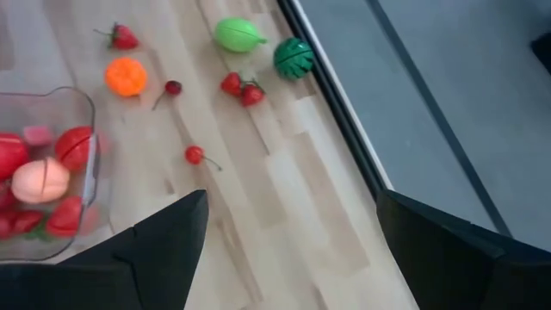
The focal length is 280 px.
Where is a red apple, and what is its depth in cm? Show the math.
Location: (14, 154)
Endpoints: (14, 133), (14, 171)
Size in the image = 171 − 133 = 38 px
Actual size ≈ 4.5 cm
Distance from the camera = focal length × actual size / size in the image = 280 × 4.5 / 38 = 33.2 cm
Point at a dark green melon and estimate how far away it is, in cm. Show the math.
Location: (294, 55)
Endpoints: (279, 44), (307, 73)
Size in the image = √((307 − 279)² + (73 − 44)²) = 40 px
Actual size ≈ 6.0 cm
Distance from the camera = focal length × actual size / size in the image = 280 × 6.0 / 40 = 42.0 cm
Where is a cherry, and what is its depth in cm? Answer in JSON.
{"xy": [195, 156], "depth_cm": 38.4}
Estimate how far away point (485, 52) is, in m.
1.94
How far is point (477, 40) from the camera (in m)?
1.95
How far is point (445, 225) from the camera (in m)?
0.07
